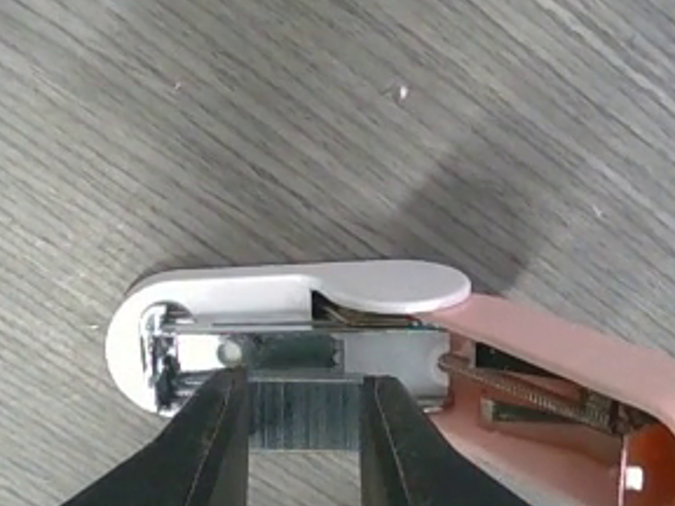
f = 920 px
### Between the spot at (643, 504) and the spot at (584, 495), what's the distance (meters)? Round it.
0.01 m.

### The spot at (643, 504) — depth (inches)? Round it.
5 in.

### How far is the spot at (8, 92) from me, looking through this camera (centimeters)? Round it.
16 cm.

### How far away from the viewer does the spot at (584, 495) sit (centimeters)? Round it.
14 cm.

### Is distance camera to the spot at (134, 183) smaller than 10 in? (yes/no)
Yes.

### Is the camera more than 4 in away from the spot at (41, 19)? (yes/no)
Yes.

